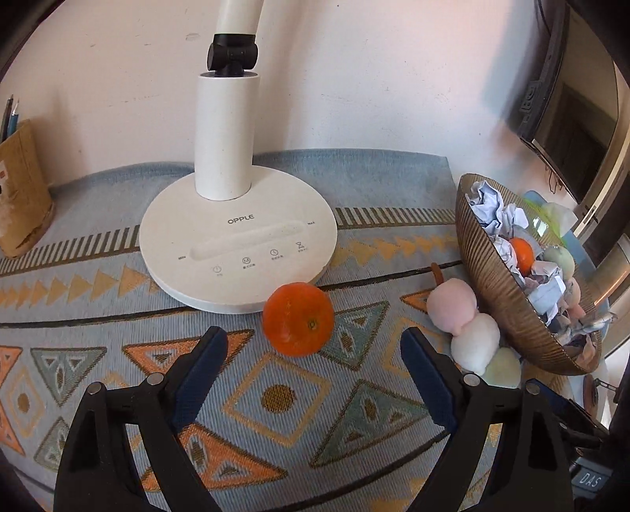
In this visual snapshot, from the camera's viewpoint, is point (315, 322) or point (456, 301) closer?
point (315, 322)

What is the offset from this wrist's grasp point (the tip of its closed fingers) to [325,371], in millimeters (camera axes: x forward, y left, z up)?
(3, -8, -29)

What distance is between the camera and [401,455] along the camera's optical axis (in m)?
0.104

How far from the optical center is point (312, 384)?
127 millimetres

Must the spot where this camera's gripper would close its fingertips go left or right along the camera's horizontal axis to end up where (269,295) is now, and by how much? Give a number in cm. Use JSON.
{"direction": "left", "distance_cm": 2.5}

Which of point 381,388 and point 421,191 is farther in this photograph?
point 421,191

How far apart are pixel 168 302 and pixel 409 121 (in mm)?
332

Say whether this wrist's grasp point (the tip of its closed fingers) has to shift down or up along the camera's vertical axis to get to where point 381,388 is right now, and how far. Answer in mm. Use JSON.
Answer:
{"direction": "down", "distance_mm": 42}

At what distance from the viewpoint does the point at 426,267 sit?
21.1 centimetres

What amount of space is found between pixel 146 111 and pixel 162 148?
0.047 metres

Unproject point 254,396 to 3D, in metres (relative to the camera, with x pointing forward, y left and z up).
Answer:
(0.116, 0.031, -0.072)

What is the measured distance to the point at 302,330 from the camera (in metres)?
0.116

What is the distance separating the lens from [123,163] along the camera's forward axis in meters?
0.187

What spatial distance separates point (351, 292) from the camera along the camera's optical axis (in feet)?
0.573

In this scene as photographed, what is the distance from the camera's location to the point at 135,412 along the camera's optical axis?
4.9 cm

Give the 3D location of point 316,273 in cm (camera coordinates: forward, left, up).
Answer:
(15.8, -0.3, -0.6)

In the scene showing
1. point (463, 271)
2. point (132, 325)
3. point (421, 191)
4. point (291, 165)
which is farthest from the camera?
point (421, 191)

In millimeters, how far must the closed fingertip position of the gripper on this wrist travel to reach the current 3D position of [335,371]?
33

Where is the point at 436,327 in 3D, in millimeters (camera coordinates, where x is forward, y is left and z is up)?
(169, -98, -51)

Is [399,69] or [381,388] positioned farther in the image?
[399,69]

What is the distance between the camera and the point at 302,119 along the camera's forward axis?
0.752ft

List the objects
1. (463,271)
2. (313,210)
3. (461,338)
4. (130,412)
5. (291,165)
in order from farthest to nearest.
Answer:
(291,165) > (463,271) > (313,210) > (461,338) > (130,412)

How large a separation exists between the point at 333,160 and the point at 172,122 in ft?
0.622

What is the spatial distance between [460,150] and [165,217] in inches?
16.68

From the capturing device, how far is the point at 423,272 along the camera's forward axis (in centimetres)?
20.6

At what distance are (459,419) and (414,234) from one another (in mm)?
213

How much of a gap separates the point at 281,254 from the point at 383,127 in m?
0.222
